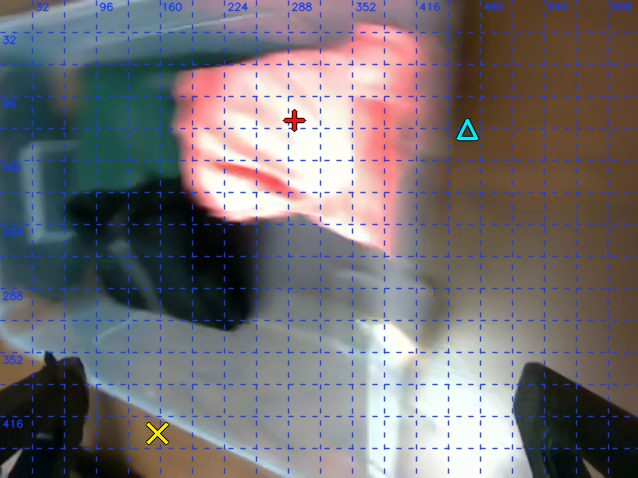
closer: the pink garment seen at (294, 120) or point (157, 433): the pink garment seen at (294, 120)
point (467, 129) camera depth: 11.6 in
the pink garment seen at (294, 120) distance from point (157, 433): 17.1 in
